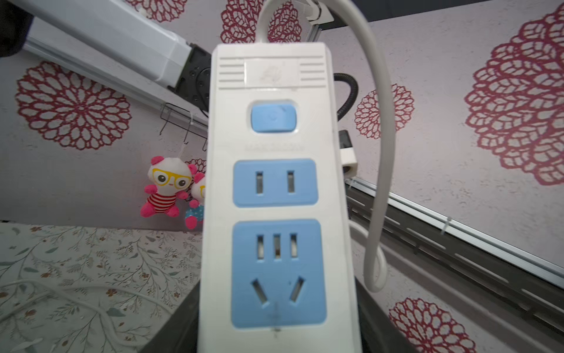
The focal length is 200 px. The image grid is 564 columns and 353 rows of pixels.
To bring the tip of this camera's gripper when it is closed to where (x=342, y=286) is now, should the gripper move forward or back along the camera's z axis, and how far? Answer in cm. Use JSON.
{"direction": "back", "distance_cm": 2.0}

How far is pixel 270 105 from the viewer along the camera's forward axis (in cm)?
8.7

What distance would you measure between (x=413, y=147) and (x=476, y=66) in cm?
22.3

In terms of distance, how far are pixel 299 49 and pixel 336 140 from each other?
43mm

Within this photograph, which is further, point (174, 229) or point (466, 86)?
point (174, 229)

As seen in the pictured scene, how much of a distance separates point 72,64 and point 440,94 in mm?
929

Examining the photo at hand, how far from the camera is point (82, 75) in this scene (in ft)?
1.59

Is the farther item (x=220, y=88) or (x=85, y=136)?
(x=85, y=136)

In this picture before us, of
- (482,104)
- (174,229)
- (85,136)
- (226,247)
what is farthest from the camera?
(174,229)

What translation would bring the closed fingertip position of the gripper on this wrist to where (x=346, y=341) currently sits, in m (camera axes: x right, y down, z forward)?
(0.023, 0.006, -0.024)

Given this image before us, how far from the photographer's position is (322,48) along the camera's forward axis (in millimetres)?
91

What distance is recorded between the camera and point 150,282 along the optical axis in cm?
47.4

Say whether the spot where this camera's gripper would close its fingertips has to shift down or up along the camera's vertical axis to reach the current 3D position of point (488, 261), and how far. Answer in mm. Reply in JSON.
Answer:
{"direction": "down", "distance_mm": 107}

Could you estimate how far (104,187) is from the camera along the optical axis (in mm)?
598

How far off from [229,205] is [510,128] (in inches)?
24.90

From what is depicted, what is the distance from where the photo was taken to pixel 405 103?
581mm

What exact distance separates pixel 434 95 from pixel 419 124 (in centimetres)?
7.8

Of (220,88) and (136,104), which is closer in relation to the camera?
(220,88)

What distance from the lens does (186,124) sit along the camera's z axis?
0.67 metres

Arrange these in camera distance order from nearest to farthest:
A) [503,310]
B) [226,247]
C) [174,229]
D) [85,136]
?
[226,247]
[503,310]
[85,136]
[174,229]

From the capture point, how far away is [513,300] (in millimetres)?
310

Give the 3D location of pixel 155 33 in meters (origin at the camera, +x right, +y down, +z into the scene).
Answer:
(-0.137, -0.143, 0.217)

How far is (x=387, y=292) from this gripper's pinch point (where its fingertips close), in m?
0.56

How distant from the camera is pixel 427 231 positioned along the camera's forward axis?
0.45m

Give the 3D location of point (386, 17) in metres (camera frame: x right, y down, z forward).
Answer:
(0.375, -0.509, 0.690)

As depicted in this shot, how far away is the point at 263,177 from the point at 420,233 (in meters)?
0.50

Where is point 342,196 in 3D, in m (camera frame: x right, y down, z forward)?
(0.026, 0.009, 0.082)
